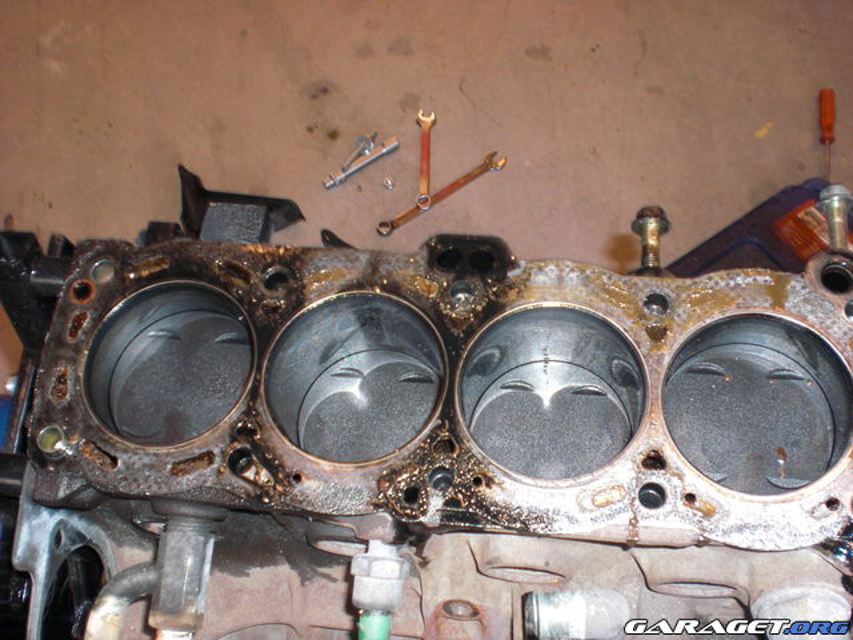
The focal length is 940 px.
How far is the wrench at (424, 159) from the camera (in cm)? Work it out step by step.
Edge pixels: (426, 113), (426, 209)
Actual size parallel to the image plane ~ 10.6 cm
Apparent size = 209 - 113 = 96 px
Distance = focal length * actual size / apparent size = 940 * 10.6 / 96 = 103.8 cm
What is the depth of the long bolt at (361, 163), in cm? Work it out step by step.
Edge pixels: (322, 184), (396, 139)
Actual size parallel to the image plane ~ 10.1 cm
Apparent size = sqrt((396 - 322)**2 + (184 - 139)**2) = 87 px
Distance = focal length * actual size / apparent size = 940 * 10.1 / 87 = 109.1 cm
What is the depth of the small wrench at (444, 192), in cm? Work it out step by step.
Edge pixels: (377, 231), (503, 156)
Actual size parallel to the image plane ~ 16.2 cm
Apparent size = sqrt((503 - 377)**2 + (231 - 156)**2) = 147 px
Distance = focal length * actual size / apparent size = 940 * 16.2 / 147 = 103.6 cm
